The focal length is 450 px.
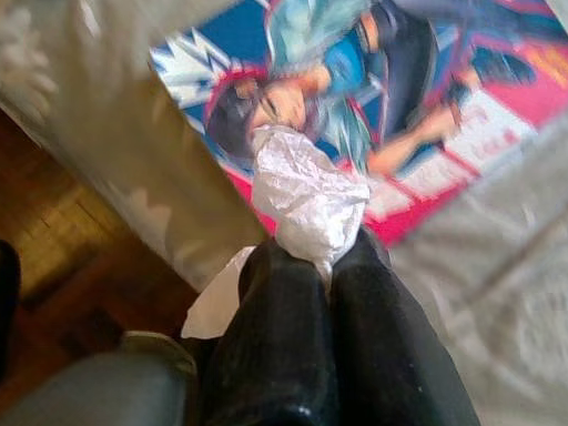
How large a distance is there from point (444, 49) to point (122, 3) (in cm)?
16.3

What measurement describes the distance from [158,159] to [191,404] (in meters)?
0.192

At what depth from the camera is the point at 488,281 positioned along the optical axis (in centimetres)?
24.7

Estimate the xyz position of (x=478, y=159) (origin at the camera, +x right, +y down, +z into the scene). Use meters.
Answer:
(0.104, -0.029, 0.235)

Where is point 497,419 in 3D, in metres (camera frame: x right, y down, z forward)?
(0.126, 0.123, 0.256)

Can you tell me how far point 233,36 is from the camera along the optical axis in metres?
0.217

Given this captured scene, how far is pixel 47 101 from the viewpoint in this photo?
0.250 m

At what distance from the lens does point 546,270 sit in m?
0.248

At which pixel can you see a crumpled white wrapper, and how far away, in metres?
[301, 194], 0.080 metres

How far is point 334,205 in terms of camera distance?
0.079 meters

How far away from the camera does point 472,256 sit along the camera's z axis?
244 millimetres

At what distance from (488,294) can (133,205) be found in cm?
21.4

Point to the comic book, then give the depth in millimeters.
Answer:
(396, 78), 227 millimeters

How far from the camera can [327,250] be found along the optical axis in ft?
0.243

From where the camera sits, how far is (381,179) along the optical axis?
222 mm

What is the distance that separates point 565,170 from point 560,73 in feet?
0.179
